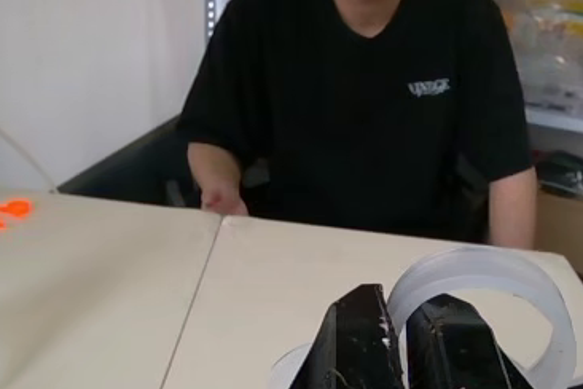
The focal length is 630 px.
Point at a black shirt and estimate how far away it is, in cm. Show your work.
Pixel: (359, 78)
Edges: (182, 113), (519, 88)
Size in the image = √((519 - 182)² + (113 - 88)²) = 338 px
True size ≈ 53.3 cm
Depth = focal length × true size / size in the image = 630 × 53.3 / 338 = 99.3 cm
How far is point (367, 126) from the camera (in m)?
0.977
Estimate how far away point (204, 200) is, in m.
0.940
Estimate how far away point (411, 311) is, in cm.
9.0
